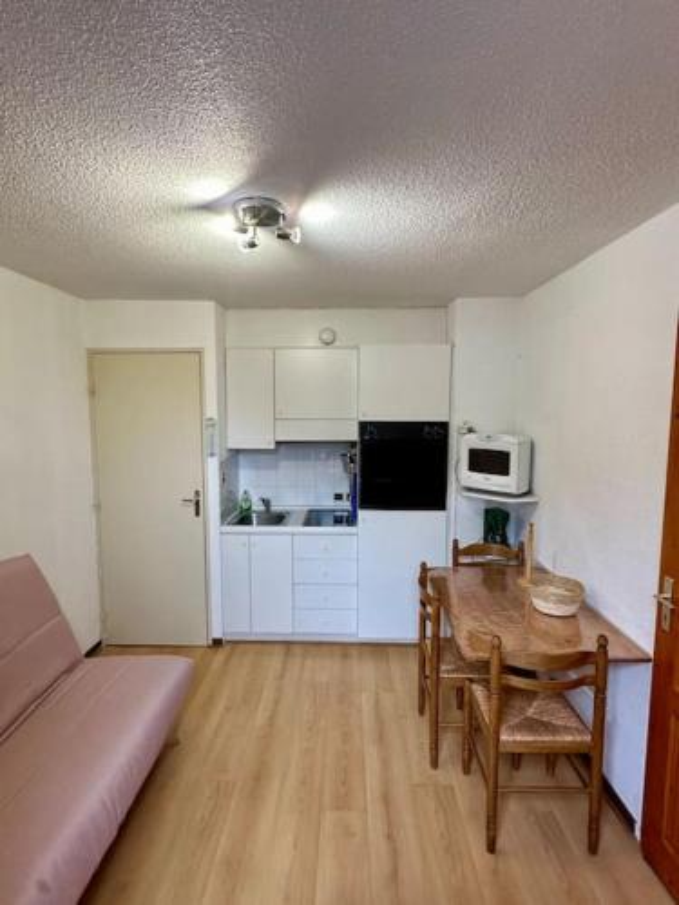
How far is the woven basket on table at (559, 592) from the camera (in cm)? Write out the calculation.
Endpoints: (529, 595), (584, 595)
Physical span ≈ 25.2 cm
Span in the image = 584 − 529 = 55 px
Focal length ≈ 460 px
Distance = focal length × physical span / span in the image = 460 × 25.2 / 55 = 210.8 cm
